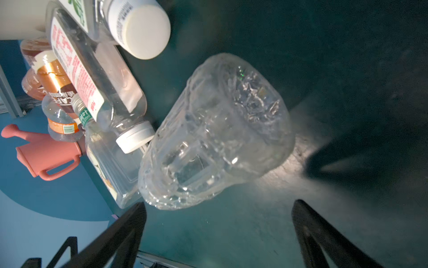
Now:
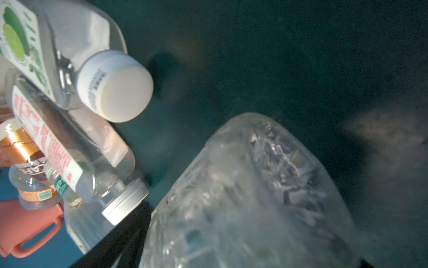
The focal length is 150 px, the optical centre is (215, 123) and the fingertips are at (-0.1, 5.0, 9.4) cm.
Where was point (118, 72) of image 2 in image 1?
[142, 7]
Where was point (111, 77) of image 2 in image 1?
[136, 11]
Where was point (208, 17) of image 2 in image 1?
out of view
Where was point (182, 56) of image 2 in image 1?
[198, 4]
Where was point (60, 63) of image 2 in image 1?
out of view
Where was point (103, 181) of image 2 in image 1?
[119, 113]
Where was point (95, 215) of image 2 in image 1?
[111, 145]
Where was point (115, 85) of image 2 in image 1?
[139, 20]
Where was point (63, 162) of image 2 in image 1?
[89, 91]
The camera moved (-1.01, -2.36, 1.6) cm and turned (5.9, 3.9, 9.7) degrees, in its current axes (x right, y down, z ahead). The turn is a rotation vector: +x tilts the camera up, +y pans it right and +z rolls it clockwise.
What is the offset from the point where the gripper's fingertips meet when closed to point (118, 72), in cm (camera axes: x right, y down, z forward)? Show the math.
Same point in image 1: (142, 7)
Lens distortion: small, but non-square pixels can throw off triangulation
Depth ≈ 8.3 cm
Right of the camera ≈ -5.4 cm
Down from the camera ≈ -2.6 cm
From the fingertips = (right, down, depth) - fingertips = (-5.4, -2.6, 8.3) - (-0.1, 5.0, 9.4) = (-5.3, -7.6, -1.1) cm
Between the fingers? no
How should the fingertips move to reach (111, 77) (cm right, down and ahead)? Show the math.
Same point in image 1: (136, 11)
Lens distortion: small, but non-square pixels can throw off triangulation
Depth ≈ 8.2 cm
Right of the camera ≈ -5.7 cm
Down from the camera ≈ -2.3 cm
From the fingertips = (right, down, depth) - fingertips = (-5.7, -2.3, 8.2) - (-0.1, 5.0, 9.4) = (-5.6, -7.3, -1.2) cm
Between the fingers? no
